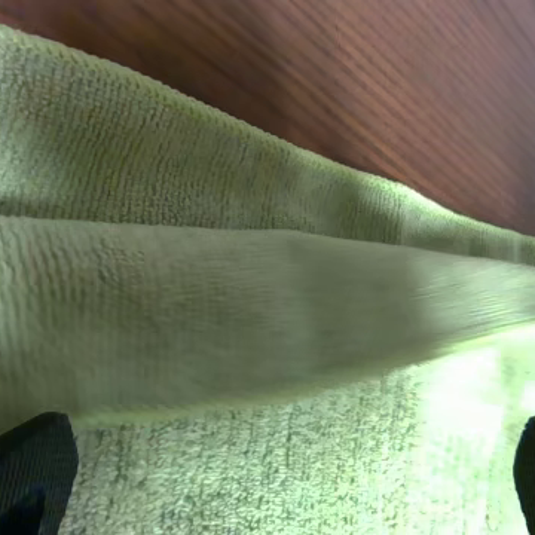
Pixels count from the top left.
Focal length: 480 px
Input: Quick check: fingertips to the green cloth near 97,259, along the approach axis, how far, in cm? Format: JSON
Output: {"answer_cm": 3.5}
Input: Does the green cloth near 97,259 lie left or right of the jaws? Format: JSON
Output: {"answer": "left"}
